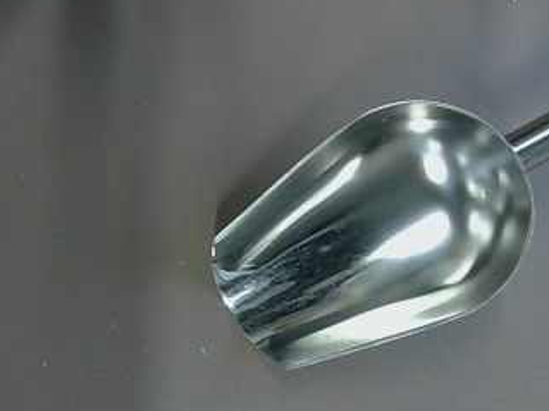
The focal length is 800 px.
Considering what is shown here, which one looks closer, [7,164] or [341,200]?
[341,200]

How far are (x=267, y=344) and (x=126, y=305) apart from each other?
7.0 cm

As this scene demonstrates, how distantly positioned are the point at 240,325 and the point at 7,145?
140 millimetres

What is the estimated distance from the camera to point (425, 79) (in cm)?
38.0

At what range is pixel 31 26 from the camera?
0.376 metres

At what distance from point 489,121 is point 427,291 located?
0.092 meters

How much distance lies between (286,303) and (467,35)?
0.506ft

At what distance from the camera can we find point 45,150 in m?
0.378

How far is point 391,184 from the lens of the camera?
0.350 metres

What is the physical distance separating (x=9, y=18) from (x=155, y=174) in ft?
0.335

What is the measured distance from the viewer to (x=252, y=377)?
0.384m

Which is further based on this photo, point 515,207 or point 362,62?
point 362,62

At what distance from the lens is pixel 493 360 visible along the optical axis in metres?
0.385

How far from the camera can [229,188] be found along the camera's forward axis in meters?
0.380

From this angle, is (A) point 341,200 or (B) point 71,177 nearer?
(A) point 341,200

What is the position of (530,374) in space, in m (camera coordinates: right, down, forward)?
(0.123, 0.081, 0.385)

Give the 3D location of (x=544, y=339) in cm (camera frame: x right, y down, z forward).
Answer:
(13.0, 6.4, 38.5)

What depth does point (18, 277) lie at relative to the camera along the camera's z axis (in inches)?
14.96

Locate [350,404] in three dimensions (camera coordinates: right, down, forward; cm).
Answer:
(3.6, 9.5, 38.4)

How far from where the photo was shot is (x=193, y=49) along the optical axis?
0.377 m

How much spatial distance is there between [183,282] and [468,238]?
134mm
